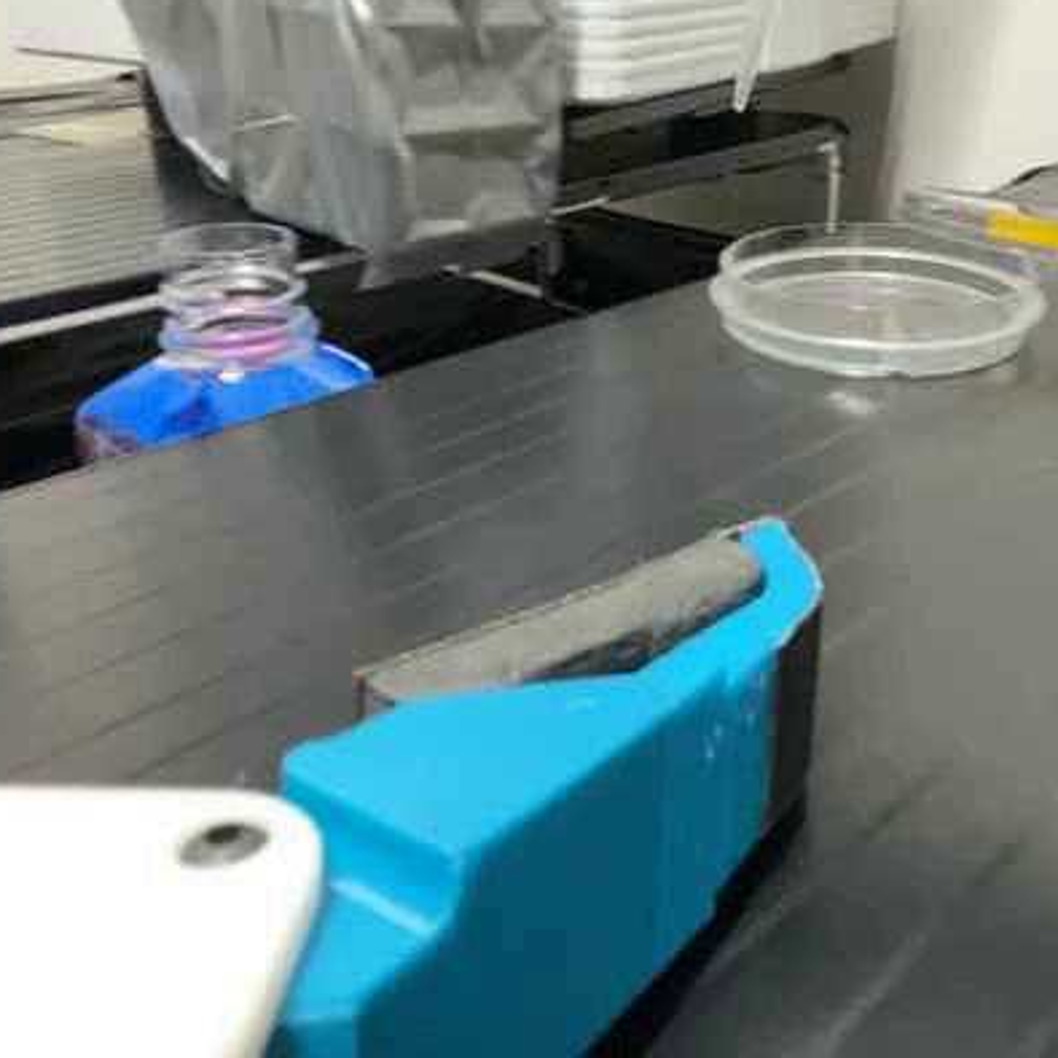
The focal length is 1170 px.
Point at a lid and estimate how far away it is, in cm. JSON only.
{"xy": [841, 299], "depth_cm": 37.0}
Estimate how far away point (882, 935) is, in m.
0.14
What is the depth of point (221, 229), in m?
0.33
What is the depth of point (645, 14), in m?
0.47
